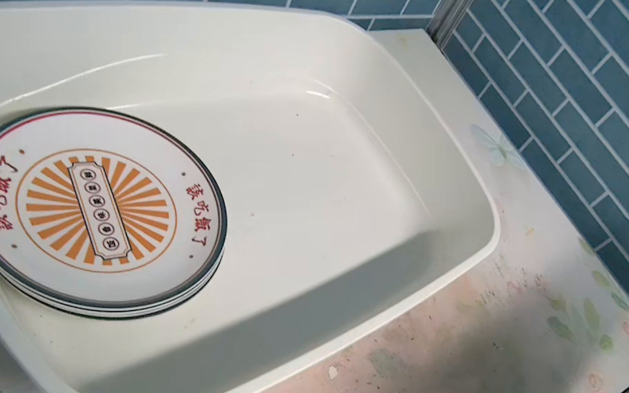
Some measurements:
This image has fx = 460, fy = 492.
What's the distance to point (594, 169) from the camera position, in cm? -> 77.3 cm, roughly.
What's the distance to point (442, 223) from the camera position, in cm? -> 55.7 cm, roughly.
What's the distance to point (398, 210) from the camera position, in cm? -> 57.2 cm, roughly.
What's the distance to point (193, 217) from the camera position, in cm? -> 41.9 cm, roughly.
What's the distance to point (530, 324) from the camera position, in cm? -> 55.5 cm, roughly.
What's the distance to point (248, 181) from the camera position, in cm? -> 50.5 cm, roughly.
